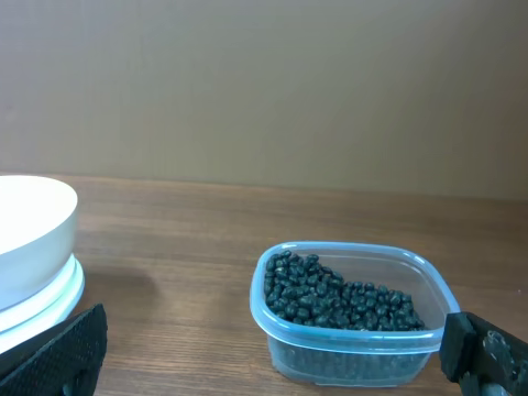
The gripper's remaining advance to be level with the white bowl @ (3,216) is 25 cm.
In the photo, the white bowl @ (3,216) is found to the left of the gripper.
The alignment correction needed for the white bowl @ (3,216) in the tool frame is 29 cm left and 10 cm down.
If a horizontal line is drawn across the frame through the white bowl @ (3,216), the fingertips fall below it.
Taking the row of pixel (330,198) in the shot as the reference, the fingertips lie below it.
